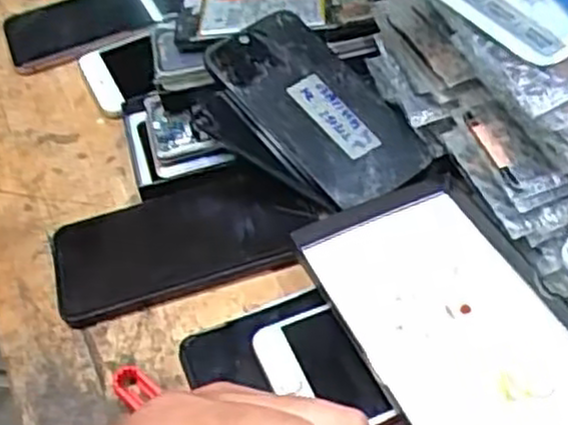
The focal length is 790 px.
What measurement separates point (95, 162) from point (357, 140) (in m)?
0.183

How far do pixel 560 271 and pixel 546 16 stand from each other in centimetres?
13.7

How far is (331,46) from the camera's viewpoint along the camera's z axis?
55.2cm

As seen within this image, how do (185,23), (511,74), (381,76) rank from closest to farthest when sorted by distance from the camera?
(511,74) → (381,76) → (185,23)

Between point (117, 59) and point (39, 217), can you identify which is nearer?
point (39, 217)

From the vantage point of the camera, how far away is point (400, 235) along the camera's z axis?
45.9 cm

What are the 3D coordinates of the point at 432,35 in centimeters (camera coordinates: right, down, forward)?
(8.7, -10.5, 46.1)

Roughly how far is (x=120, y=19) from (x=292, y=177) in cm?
22.2

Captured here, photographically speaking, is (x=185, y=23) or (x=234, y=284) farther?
(x=185, y=23)

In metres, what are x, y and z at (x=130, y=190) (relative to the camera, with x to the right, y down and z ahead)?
(-0.099, -0.014, 0.529)

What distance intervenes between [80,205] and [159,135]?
0.226 feet

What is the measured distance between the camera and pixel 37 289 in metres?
0.497

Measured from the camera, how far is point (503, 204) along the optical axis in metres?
0.423

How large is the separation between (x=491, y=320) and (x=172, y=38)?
307mm

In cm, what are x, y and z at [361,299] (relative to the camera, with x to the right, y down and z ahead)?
(4.2, 4.7, 42.9)

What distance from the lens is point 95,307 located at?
476mm

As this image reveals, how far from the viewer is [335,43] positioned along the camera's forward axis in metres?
0.556

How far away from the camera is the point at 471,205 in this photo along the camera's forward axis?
18.52 inches

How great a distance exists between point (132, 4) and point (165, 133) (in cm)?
14.8

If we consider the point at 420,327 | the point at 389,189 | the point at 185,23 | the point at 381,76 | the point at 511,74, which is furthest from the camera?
the point at 185,23

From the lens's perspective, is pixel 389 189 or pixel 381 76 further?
pixel 381 76

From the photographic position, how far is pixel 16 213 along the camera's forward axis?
1.758 ft

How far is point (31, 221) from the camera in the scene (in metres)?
0.532
